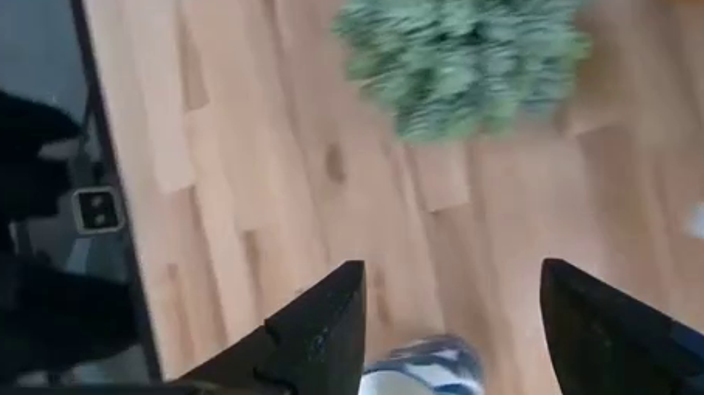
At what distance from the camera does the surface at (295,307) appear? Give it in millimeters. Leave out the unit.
81
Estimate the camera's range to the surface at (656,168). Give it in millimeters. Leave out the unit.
323
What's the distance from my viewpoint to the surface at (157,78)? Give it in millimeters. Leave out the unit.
528
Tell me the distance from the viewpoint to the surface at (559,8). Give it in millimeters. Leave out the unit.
249
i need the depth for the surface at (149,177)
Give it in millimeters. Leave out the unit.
539
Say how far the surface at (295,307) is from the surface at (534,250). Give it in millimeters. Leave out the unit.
320
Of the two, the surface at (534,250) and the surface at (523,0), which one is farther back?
surface at (534,250)
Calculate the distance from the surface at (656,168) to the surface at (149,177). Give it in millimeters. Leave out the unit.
467
